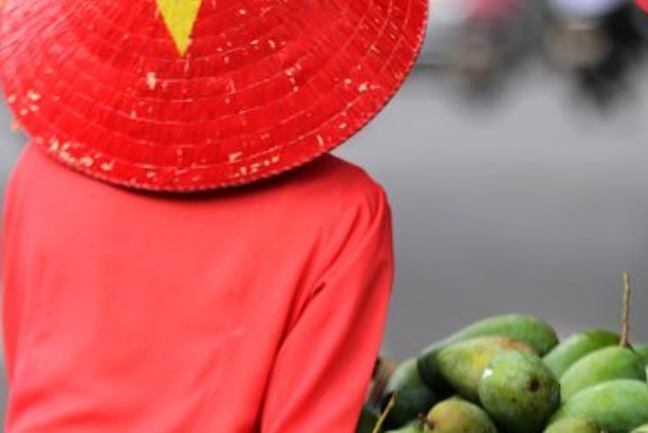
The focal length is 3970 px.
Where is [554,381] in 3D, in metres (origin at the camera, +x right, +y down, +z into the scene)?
(0.31, 0.22, 5.36)

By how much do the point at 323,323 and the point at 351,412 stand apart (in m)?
0.13

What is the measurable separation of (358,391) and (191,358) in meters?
0.21

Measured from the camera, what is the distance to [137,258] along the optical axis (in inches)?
192

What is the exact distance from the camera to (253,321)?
4817 millimetres

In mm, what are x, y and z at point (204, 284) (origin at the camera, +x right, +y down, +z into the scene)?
(-146, 83, 4829)

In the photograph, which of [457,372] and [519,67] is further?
[519,67]

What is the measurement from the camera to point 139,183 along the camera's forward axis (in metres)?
4.87

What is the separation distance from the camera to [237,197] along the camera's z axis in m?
4.89

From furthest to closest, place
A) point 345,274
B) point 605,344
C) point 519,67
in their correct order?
point 519,67 → point 605,344 → point 345,274

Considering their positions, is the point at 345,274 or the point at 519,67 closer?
the point at 345,274

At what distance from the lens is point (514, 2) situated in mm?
45968

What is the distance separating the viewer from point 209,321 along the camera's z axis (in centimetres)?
482

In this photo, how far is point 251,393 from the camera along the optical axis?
15.8 ft

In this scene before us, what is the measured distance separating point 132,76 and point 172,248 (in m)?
0.24

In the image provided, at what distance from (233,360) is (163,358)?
0.09 meters

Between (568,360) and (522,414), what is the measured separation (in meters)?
0.40

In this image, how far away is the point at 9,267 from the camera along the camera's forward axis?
16.6ft

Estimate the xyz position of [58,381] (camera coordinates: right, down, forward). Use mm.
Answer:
(-326, 202, 4878)

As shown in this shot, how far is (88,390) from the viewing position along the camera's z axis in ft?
15.9

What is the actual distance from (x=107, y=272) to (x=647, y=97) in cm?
4052

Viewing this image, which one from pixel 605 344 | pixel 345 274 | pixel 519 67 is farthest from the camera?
pixel 519 67

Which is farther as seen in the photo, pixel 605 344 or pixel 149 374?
pixel 605 344
